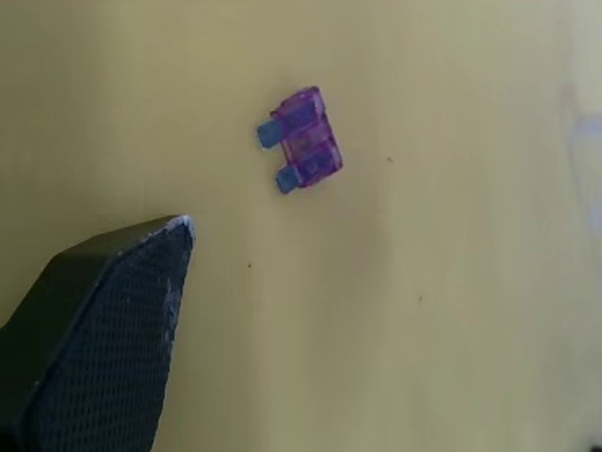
Operator: What distance separates point column 291, row 87 from point column 70, row 351 in inches? No need to be exact.
Robot: Approx. 3 inches.
Operator: Out of point column 85, row 132 and point column 72, row 429, which one is the farther away?
Robot: Point column 85, row 132.
Operator: quick check: point column 297, row 165 or point column 70, row 351 closer to cam?
Robot: Point column 70, row 351.
Operator: Work out how far point column 72, row 429 is from point column 421, row 147. I need it in inches. No need to be exact.
Robot: Approx. 5 inches.
Operator: Point column 116, row 144 is how far from the camera in inches? No need to be exact.
Robot: Approx. 4 inches.
Operator: Which has the lower depth value, point column 291, row 87 or point column 421, row 147?
Robot: Point column 291, row 87.
Operator: Could you tell me how far apart point column 297, row 165 and point column 85, row 132 really are in inches? No need to be exact.
Robot: Approx. 2 inches.
